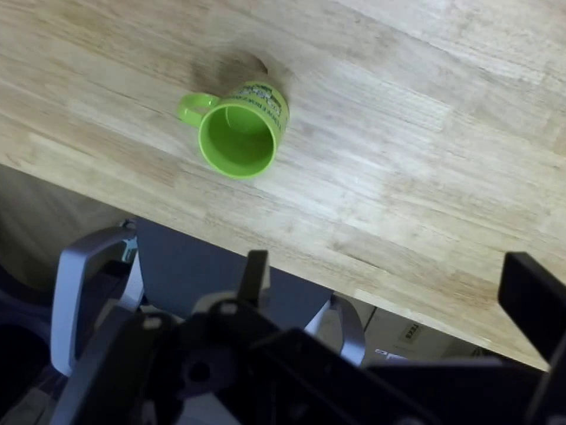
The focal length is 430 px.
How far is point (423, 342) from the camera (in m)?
1.568
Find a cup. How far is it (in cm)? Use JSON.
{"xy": [240, 120], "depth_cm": 54.1}
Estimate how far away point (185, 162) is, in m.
0.588
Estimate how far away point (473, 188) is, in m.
0.562
